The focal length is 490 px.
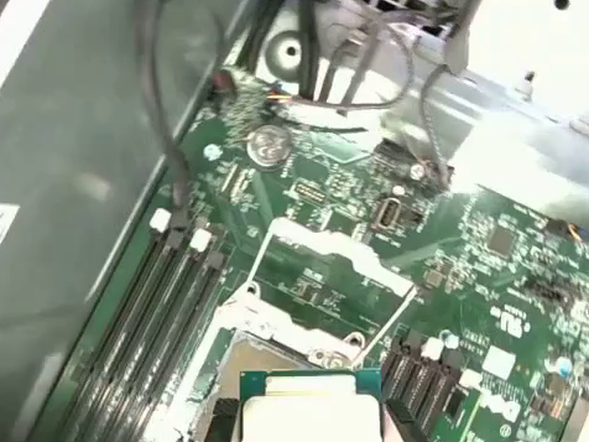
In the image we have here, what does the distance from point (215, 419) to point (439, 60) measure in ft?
0.697

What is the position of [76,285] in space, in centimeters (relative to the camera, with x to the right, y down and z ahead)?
(-9.3, 2.7, 20.7)

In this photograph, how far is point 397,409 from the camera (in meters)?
0.145

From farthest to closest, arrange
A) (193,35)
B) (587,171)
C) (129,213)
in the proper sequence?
(587,171), (129,213), (193,35)

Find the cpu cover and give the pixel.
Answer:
(328, 256)

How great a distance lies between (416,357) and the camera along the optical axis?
228mm

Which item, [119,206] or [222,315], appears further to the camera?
[222,315]

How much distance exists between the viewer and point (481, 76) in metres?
0.162

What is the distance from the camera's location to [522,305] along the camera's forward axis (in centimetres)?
23.7

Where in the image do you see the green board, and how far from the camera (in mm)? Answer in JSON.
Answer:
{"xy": [516, 277], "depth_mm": 238}

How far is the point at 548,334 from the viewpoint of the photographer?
0.237 meters

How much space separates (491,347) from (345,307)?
7.3cm

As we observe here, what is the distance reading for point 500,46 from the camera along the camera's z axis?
0.161 meters

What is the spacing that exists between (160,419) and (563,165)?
0.240 meters

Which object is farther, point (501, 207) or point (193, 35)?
point (501, 207)

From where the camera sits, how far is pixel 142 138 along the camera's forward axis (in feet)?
0.656

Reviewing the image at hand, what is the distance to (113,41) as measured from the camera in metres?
0.143

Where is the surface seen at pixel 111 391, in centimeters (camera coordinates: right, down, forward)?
(-8.6, 8.0, 23.0)

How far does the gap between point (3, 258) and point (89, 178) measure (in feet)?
0.133
